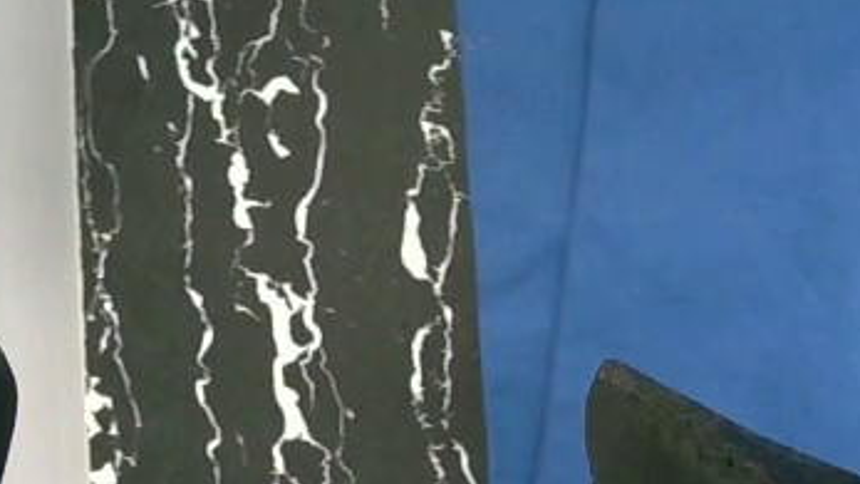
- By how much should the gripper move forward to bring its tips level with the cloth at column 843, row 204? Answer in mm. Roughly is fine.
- ~99mm
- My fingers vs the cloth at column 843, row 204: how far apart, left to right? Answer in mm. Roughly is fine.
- right: 148mm
